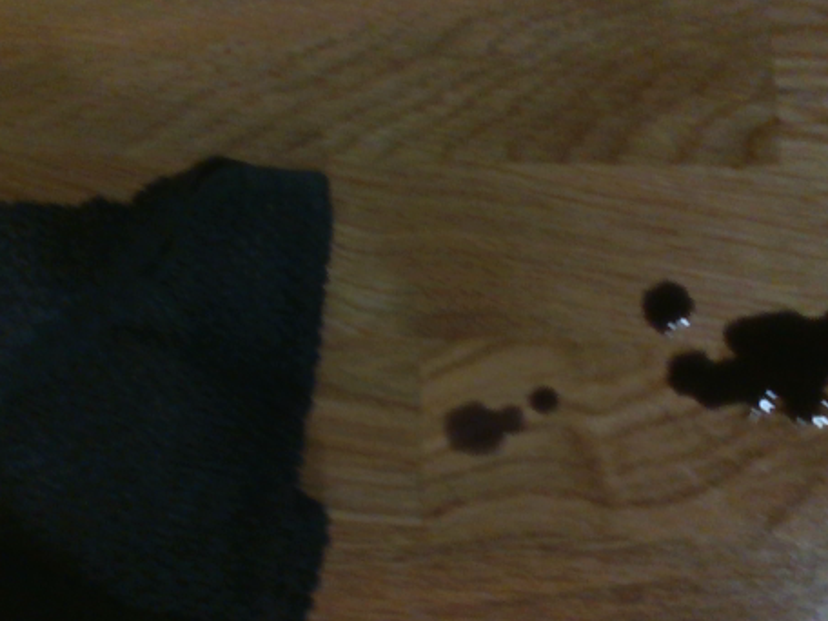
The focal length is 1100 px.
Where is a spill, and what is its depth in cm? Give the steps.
Position in the image: (790, 353)
Opposite edges: (803, 316), (803, 420)
Size in pixels = 420 - 316 = 104 px
Actual size ≈ 2.7 cm
Depth = focal length × actual size / size in pixels = 1100 × 2.7 / 104 = 28.6 cm
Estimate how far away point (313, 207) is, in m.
0.297
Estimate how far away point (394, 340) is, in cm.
29.8
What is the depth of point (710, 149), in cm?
30.5
